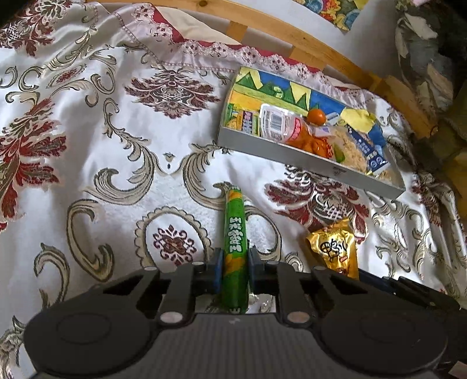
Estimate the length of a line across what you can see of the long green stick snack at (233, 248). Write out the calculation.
True size ≈ 1.7 cm
Endpoints: (223, 248), (247, 250)
Size in the image = √((247 − 223)² + (250 − 248)²) = 24 px
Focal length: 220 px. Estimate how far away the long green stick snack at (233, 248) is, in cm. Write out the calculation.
Depth = focal length × true size ÷ size in the image = 220 × 1.7 ÷ 24 = 15.6 cm
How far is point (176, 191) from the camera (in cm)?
20.9
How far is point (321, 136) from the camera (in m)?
0.31
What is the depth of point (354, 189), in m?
0.31
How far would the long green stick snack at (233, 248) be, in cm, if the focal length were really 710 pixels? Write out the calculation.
Depth = focal length × true size ÷ size in the image = 710 × 1.7 ÷ 24 = 50.3 cm
